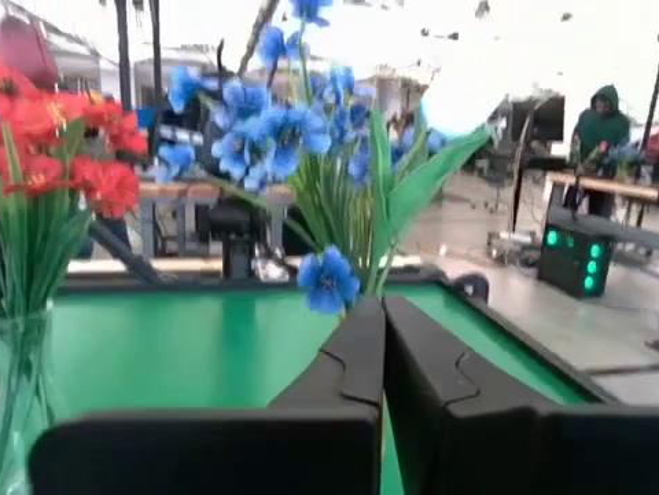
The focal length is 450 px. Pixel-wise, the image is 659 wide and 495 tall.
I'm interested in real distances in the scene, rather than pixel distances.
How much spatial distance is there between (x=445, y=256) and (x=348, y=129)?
152.86 inches

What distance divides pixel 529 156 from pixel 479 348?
12.091 ft

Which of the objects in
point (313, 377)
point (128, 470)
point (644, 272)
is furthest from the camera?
point (644, 272)

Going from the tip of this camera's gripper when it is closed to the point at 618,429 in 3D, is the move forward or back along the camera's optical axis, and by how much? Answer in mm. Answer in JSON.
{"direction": "back", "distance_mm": 75}

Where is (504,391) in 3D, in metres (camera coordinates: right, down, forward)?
(0.024, 0.020, 0.061)

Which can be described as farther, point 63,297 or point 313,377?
point 63,297

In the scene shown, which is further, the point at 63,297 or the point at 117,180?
the point at 63,297

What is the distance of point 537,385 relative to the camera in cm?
49.6

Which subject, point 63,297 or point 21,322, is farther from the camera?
point 63,297

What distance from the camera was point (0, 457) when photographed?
0.30 metres

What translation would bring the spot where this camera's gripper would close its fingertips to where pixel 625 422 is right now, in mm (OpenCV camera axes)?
(12, -5, -75)

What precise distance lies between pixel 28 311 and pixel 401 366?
0.964 ft

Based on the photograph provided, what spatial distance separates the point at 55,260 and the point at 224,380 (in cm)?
24.9

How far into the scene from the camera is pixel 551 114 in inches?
143.68

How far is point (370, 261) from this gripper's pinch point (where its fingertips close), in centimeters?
22.4

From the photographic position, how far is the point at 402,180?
0.29 meters

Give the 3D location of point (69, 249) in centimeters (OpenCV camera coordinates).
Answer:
(-17.6, 0.1, 29.8)

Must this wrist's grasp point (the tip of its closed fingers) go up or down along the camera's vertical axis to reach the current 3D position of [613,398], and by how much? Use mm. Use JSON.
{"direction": "down", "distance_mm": 138}

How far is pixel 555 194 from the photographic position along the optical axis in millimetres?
3616

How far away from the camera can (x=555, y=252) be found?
3.39 meters

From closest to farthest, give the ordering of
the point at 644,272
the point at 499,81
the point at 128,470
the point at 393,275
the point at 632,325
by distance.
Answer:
the point at 128,470 < the point at 499,81 < the point at 393,275 < the point at 632,325 < the point at 644,272

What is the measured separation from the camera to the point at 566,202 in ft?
11.78

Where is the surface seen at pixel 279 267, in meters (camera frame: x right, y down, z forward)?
(-0.093, 0.037, 0.823)

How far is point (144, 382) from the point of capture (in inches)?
18.80

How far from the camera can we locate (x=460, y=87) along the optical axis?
0.805 ft

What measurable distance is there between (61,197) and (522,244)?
14.019ft

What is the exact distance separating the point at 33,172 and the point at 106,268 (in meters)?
0.59
